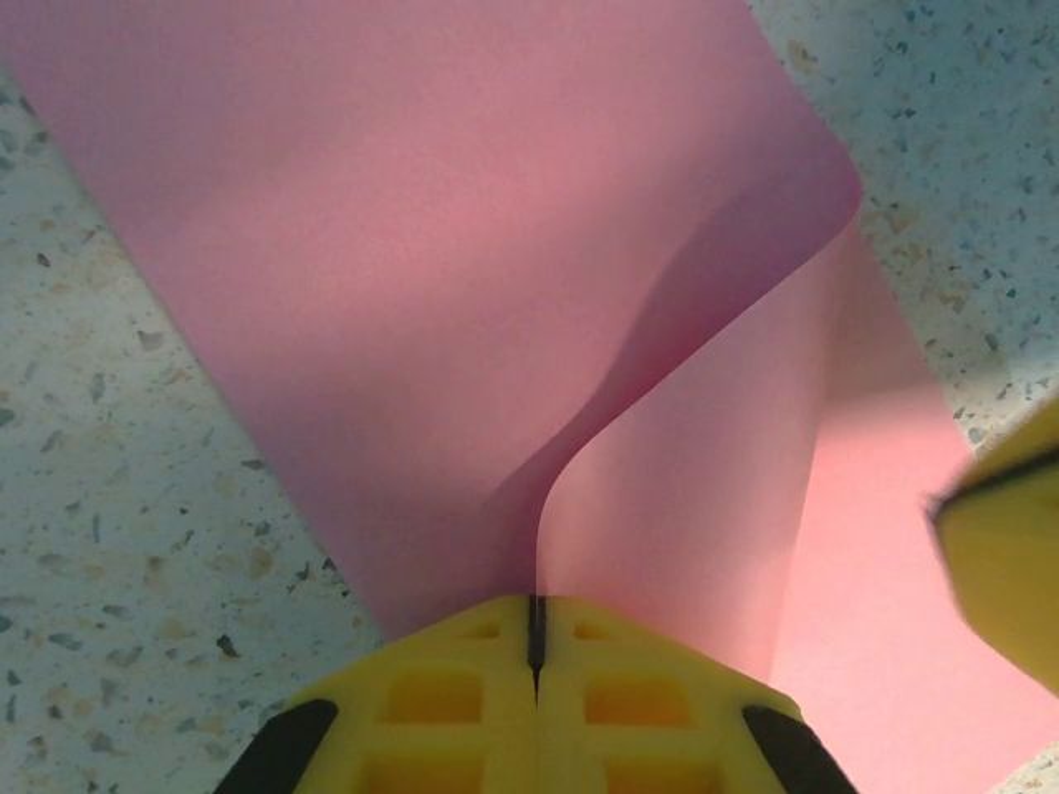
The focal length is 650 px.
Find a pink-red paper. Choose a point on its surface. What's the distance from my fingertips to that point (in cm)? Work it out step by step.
Where the fingertips would meet: pixel (538, 632), depth ≈ 9.3 cm
Pink-red paper: pixel (508, 265), depth ≈ 9.3 cm
Ahead = object depth - fingertip depth = 9.3 - 9.3 = 0.0 cm
Right of the fingertips ≈ -0.4 cm
Down from the fingertips ≈ -5.3 cm
Total distance = √(ahead² + right² + down²) = √(0.0² + (-0.4)² + (-5.3)²) = 5.3 cm
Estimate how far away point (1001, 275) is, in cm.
10.7
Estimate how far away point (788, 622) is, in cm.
10.2
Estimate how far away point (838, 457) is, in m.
0.10
